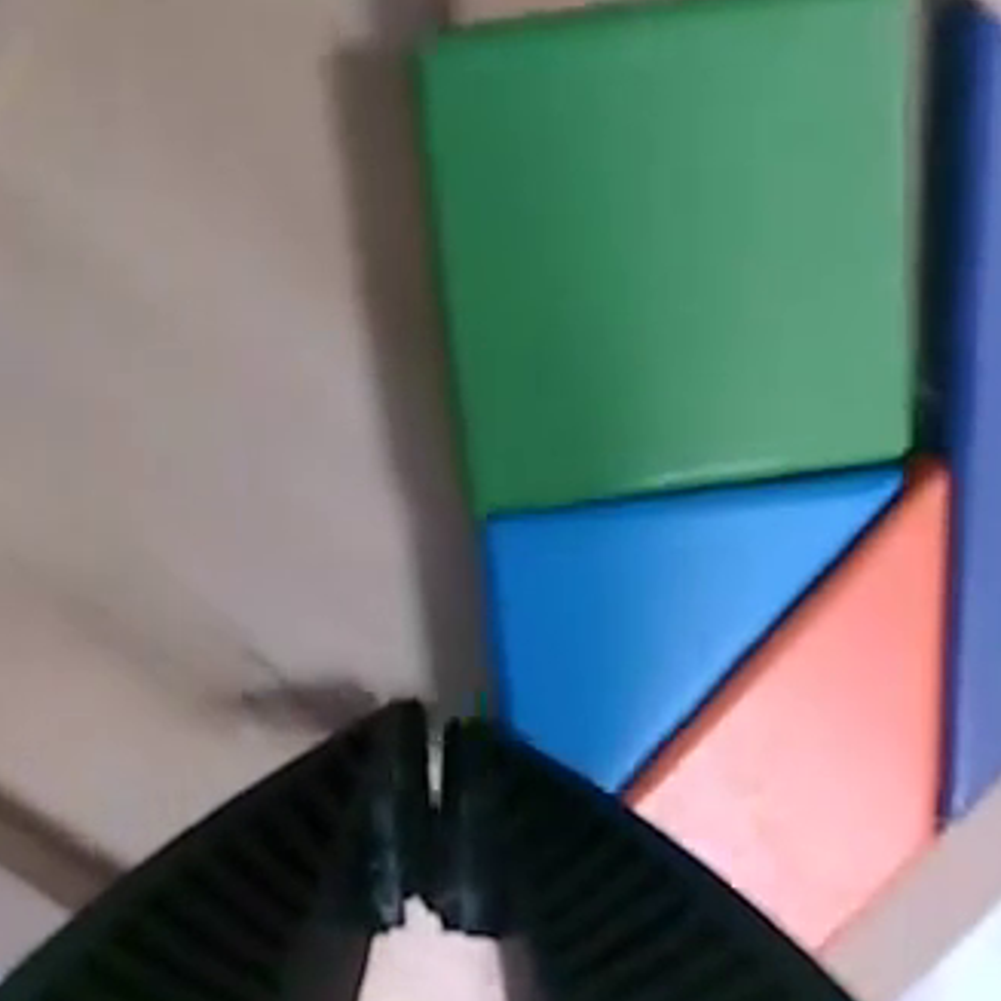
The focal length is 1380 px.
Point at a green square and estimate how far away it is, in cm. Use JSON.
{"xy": [674, 182], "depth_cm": 10.1}
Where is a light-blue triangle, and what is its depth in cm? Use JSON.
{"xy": [626, 607], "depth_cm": 11.3}
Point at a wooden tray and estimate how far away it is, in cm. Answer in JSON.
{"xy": [7, 488], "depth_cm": 11.4}
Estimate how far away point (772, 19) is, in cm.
9.8
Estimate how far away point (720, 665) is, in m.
0.115
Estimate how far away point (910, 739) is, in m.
0.117
